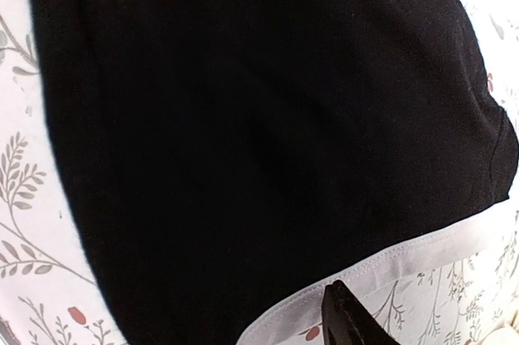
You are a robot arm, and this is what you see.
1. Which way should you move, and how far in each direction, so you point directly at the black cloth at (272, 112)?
0.2 centimetres to the right; 5.6 centimetres up
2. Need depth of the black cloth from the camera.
9.7 centimetres
